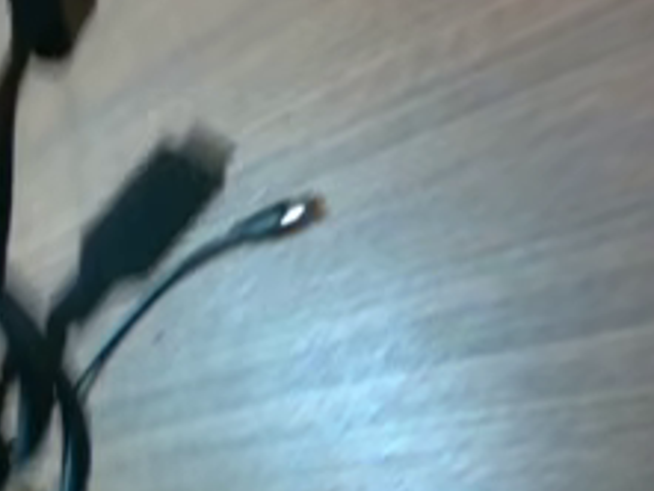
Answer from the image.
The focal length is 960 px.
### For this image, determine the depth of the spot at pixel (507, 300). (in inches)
Estimated at 9.9 in.

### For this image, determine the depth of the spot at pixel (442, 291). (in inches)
Estimated at 10.4 in.

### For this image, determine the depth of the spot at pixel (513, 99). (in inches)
Estimated at 10.4 in.

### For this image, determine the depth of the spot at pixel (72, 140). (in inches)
Estimated at 15.2 in.

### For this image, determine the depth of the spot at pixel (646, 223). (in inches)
Estimated at 9.3 in.

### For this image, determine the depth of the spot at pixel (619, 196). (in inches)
Estimated at 9.5 in.

